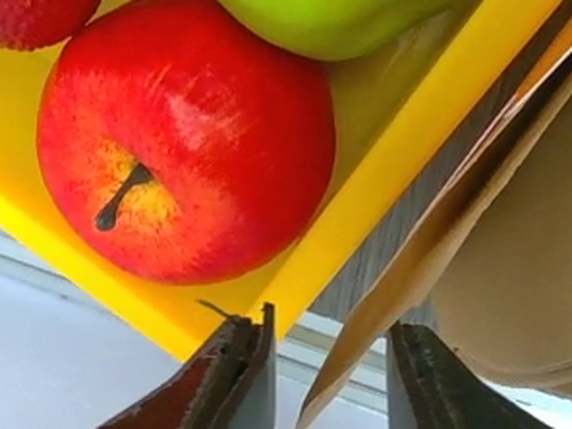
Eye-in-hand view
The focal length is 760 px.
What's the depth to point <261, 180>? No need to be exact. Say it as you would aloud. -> eighteen centimetres
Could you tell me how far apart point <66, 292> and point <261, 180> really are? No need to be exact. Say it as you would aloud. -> twenty-three centimetres
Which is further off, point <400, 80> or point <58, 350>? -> point <58, 350>
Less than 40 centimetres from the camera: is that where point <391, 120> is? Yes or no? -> yes
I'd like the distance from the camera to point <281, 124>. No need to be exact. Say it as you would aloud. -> eighteen centimetres
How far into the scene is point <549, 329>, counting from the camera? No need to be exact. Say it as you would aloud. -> fourteen centimetres
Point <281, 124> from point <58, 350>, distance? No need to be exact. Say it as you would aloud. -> twenty-two centimetres
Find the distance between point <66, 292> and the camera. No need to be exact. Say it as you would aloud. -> thirty-eight centimetres
